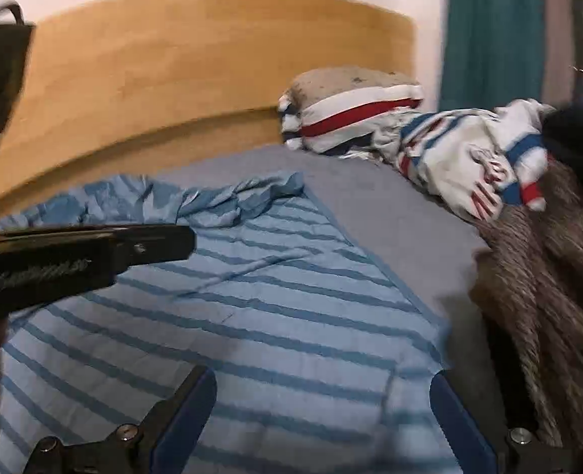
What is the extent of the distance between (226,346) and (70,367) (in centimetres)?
18.6

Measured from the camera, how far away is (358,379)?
0.25 meters

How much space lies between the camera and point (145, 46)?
520 mm

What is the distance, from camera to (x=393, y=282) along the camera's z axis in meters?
0.36

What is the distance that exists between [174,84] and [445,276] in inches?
25.66

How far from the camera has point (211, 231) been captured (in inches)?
18.47

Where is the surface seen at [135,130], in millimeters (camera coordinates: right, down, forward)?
(-344, -243, 594)

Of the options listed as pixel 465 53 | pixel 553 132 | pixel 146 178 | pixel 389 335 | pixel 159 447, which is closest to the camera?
pixel 159 447

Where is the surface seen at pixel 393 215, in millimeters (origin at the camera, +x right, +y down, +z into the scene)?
(172, -39, 506)

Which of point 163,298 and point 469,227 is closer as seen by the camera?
point 163,298

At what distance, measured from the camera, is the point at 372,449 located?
0.612ft

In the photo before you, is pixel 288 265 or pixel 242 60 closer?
pixel 288 265

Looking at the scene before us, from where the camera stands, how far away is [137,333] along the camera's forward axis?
0.984 feet

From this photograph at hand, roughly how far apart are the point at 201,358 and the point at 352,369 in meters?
0.14

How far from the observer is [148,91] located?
0.57 metres

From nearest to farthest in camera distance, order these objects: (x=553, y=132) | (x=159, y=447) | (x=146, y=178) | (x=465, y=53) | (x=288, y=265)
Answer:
1. (x=159, y=447)
2. (x=553, y=132)
3. (x=288, y=265)
4. (x=146, y=178)
5. (x=465, y=53)

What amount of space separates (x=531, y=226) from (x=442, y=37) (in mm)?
1046

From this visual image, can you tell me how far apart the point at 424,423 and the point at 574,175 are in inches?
8.77

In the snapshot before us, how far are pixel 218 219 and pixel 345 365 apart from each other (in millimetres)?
303

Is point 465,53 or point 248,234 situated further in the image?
point 465,53

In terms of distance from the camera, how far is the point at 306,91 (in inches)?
25.60

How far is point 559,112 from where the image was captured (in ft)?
0.52

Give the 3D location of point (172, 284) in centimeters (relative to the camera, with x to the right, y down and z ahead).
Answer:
(-15.0, 5.6, 36.8)
